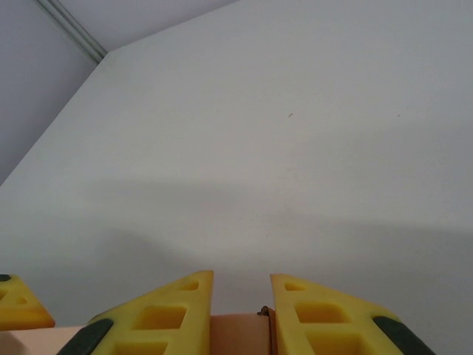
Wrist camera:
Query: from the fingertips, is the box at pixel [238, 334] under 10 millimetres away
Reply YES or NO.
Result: NO
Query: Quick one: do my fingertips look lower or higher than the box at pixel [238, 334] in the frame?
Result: higher
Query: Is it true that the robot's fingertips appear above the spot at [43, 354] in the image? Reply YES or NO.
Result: YES
